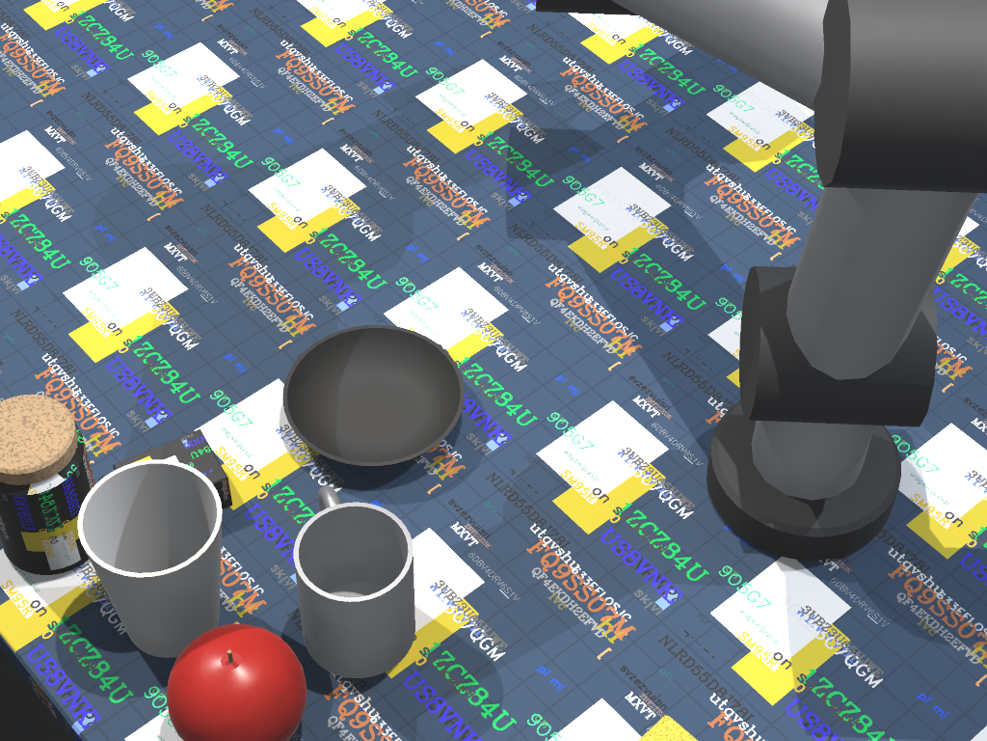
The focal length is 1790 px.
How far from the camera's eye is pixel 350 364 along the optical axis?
126.5 cm

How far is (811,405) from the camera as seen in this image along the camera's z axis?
3.521 ft

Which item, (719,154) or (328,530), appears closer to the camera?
(328,530)

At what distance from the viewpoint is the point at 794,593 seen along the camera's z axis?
1.161 metres

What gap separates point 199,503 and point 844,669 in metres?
0.416

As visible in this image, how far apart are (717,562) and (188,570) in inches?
13.84

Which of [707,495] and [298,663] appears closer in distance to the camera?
[298,663]

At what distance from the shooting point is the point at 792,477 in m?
1.152

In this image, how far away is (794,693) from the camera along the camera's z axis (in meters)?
1.114

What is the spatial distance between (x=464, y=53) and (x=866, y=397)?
0.568 meters

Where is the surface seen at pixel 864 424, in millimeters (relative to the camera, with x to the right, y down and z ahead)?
(226, 33, 1092)

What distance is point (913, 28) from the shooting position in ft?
2.638

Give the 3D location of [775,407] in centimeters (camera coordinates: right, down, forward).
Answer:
(16.9, 2.2, 107.6)

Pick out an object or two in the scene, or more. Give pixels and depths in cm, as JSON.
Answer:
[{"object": "cup", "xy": [153, 537], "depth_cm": 112.5}, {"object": "mug", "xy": [355, 568], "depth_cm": 114.3}]

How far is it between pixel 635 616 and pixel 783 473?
132 mm

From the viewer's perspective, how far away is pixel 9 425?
1094 millimetres

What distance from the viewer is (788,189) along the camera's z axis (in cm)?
139.9

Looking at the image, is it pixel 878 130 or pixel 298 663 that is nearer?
pixel 878 130
